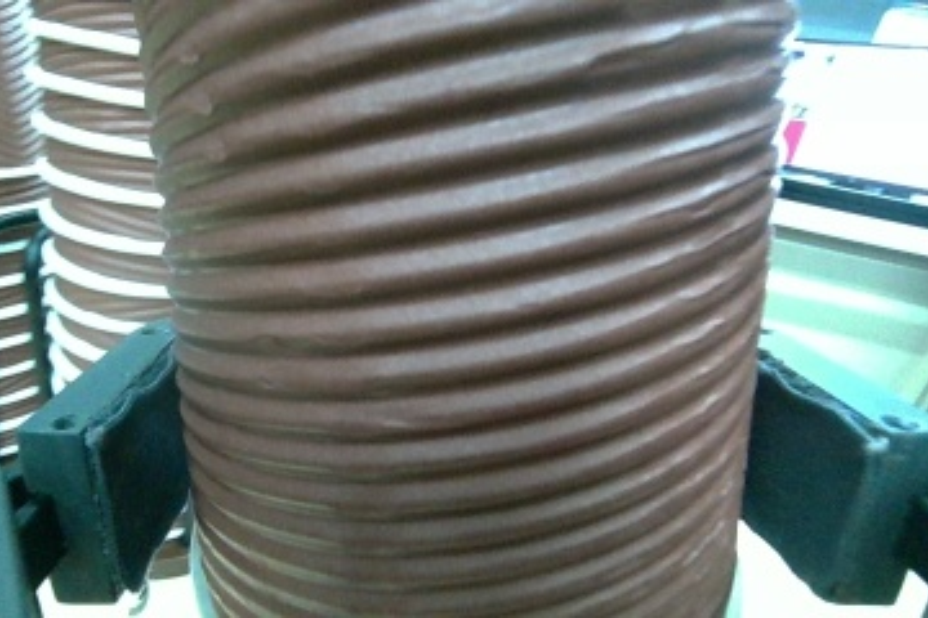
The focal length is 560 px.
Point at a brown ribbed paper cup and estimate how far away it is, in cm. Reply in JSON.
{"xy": [462, 294], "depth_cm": 5.0}
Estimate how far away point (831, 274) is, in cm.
142.7
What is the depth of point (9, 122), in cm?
21.6
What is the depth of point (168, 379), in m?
0.076
